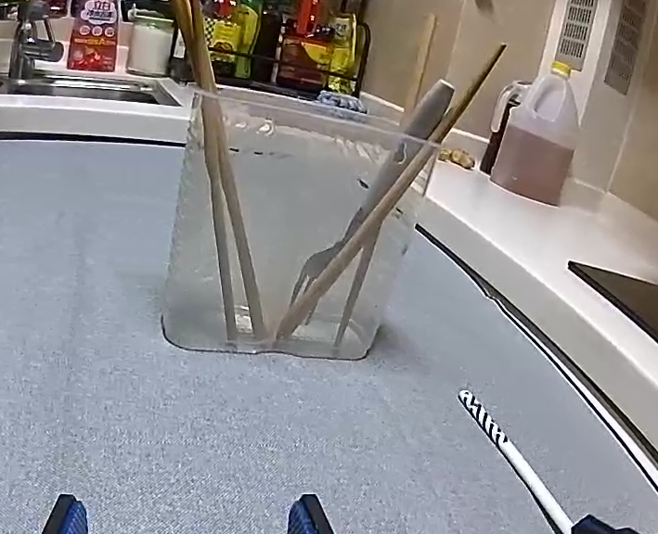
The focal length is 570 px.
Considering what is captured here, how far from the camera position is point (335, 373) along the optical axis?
1.192 ft

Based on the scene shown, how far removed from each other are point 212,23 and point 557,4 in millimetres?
709

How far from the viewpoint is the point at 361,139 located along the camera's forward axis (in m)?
0.320

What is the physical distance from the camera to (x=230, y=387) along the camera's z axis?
1.036 ft

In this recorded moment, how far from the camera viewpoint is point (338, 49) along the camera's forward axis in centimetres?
123.6

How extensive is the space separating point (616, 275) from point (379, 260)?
40.5 centimetres

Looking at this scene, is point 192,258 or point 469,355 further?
point 469,355

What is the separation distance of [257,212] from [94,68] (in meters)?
1.009

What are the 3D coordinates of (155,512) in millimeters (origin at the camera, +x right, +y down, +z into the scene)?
(-71, 103, 216)

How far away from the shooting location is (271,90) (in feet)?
3.796

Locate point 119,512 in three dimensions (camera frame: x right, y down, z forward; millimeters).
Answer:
(-85, 102, 209)

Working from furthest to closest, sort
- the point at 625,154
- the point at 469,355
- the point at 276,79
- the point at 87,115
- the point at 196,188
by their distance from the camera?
the point at 276,79, the point at 625,154, the point at 87,115, the point at 469,355, the point at 196,188

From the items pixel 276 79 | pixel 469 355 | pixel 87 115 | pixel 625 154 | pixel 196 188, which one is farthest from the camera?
pixel 276 79

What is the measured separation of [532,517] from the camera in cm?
28.7

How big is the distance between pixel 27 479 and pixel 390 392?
228 millimetres

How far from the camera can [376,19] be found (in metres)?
1.228

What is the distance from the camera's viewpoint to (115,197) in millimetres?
543

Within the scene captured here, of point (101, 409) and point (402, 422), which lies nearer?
point (101, 409)

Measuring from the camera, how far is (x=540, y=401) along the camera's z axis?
1.338 feet

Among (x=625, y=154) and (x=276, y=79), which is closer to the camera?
(x=625, y=154)

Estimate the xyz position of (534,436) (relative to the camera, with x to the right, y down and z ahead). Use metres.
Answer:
(0.145, 0.108, 0.363)

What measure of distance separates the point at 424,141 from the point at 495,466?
0.194 metres

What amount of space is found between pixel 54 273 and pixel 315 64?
38.34 inches
